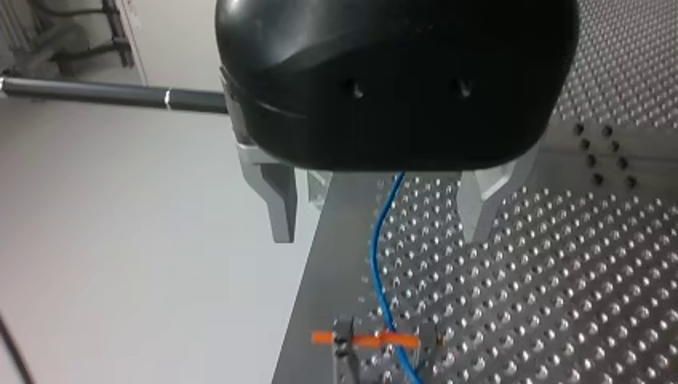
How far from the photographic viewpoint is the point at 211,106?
0.658m

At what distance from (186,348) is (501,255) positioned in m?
0.918

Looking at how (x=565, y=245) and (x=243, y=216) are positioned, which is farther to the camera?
(x=243, y=216)

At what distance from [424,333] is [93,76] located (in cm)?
229.2

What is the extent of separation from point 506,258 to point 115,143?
1682 mm

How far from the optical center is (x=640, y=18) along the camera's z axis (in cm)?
77.9

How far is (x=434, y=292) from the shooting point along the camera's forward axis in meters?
0.370

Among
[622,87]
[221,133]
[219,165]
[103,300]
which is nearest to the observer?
[622,87]

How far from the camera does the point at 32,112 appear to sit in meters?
1.908

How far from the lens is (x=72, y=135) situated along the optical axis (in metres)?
1.790

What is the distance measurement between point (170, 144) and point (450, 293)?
1.581 m

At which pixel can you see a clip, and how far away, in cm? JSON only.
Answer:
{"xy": [376, 340], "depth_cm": 15.2}

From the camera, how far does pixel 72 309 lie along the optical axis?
120.4 cm

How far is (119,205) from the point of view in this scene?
1497 mm

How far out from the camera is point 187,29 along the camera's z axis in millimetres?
1754

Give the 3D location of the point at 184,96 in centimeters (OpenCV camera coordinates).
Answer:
(-21.8, -15.1, 66.3)

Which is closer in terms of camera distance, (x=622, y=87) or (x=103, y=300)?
(x=622, y=87)

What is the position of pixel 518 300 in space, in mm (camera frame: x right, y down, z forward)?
(130, 69, 363)
